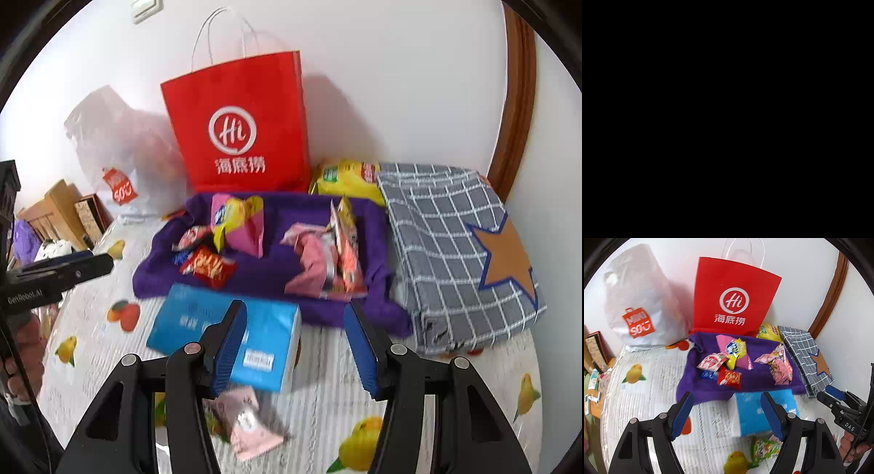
Which one is more distant from the lens: the plain white wall located at [382, 73] or the loose pink snack packet located at [247, 426]? The plain white wall.
How far does the camera sit from the purple cloth located at [269, 280]? Round it. 0.30 metres.
which is deeper the spot at pixel [343, 432] or the fruit-print cloth located at [320, 368] The fruit-print cloth located at [320, 368].
How far apart are the loose pink snack packet located at [247, 426] and the plain white wall located at [382, 73] in real space, point to point? Round it. 0.56 metres.
From where the camera stands, is the spot at pixel [395, 320] or the spot at pixel [221, 118] closer? The spot at pixel [395, 320].
Find the distance between the spot at pixel [335, 410] and the camera. Round it. 0.18 metres.
Report the depth value at the spot at pixel [404, 198]. Round it. 0.32 metres.
